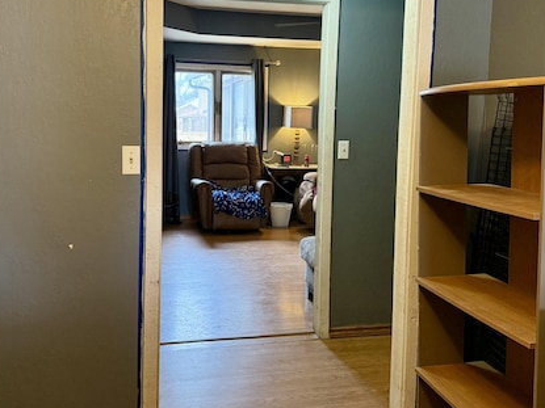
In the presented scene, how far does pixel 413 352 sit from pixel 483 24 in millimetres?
1445

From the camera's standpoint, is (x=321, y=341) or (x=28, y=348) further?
(x=321, y=341)

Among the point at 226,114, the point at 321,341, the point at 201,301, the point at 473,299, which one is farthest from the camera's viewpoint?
the point at 226,114

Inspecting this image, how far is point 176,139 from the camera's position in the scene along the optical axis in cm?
686

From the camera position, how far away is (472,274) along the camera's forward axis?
7.46 feet

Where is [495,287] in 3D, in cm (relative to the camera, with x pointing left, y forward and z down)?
(-80, 205, 30)

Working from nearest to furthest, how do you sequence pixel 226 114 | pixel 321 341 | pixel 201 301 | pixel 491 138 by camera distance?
pixel 491 138 → pixel 321 341 → pixel 201 301 → pixel 226 114

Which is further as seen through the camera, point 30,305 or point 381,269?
point 381,269

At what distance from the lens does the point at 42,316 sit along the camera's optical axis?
205 centimetres

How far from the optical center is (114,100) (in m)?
2.00

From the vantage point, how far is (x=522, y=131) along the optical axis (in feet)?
6.38

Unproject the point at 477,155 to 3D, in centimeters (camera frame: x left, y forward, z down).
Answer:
(-89, 243, -21)

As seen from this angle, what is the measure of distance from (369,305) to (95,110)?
2.18 metres

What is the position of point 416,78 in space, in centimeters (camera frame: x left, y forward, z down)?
(-60, 232, -53)

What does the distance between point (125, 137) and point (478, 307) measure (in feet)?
4.47

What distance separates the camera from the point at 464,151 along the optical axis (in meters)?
2.15

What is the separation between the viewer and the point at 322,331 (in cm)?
342

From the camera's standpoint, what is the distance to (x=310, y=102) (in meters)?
7.50

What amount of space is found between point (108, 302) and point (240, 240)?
12.9ft

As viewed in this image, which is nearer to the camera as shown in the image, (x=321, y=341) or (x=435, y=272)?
(x=435, y=272)

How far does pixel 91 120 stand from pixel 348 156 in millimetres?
1728

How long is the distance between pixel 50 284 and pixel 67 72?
78cm

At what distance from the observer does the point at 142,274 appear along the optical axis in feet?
6.98
